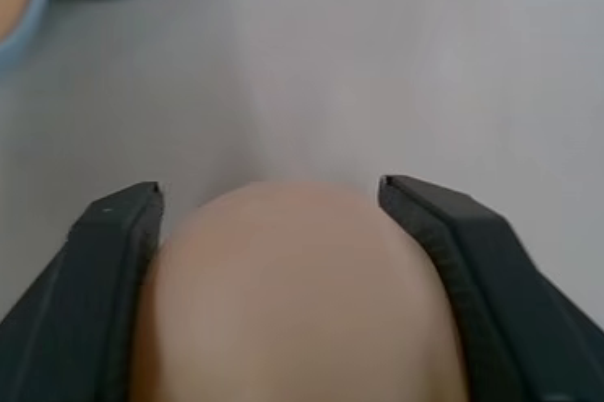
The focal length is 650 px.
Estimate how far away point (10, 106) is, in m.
0.13
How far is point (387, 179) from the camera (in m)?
0.10
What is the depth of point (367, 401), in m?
0.06
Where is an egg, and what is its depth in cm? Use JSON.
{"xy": [291, 367], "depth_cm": 6.2}
